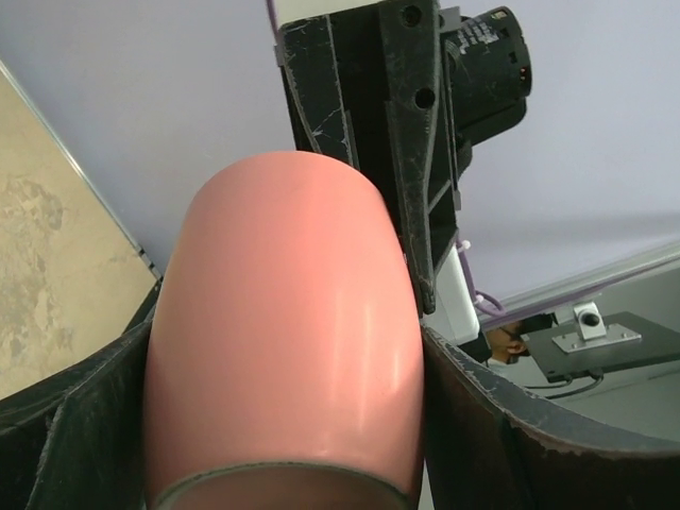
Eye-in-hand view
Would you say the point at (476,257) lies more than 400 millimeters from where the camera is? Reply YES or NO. YES.
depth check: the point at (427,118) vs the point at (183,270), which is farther The point at (427,118).
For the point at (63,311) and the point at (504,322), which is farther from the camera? The point at (504,322).
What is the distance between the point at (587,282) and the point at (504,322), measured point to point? 147 millimeters.
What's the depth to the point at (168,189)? 744 millimeters.
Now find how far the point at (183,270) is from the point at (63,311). 535 millimeters.
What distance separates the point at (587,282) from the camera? 776 millimeters.
